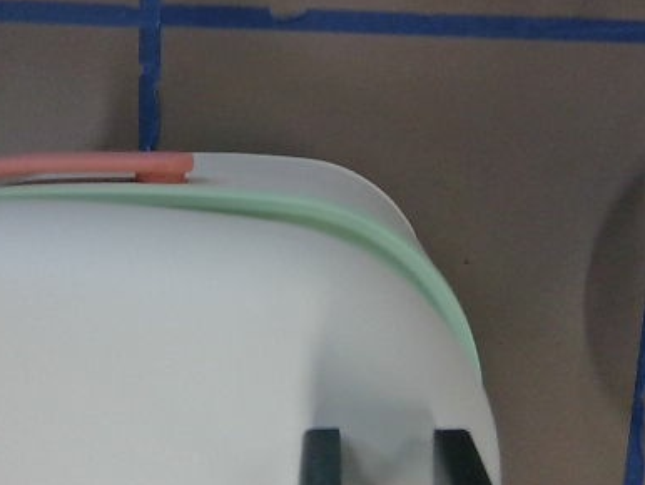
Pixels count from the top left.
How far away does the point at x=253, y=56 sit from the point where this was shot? Roughly 13.7 in
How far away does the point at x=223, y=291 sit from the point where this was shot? Roughly 6.9 in
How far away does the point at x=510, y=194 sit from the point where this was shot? Roughly 14.2 in
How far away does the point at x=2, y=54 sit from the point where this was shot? Roughly 13.9 in
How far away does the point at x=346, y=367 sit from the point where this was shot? Roughly 6.8 in
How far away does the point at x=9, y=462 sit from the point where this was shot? Roughly 7.4 in
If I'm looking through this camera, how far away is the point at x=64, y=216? Roughly 7.5 in
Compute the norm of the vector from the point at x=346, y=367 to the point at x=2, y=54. Roughly 10.4 in
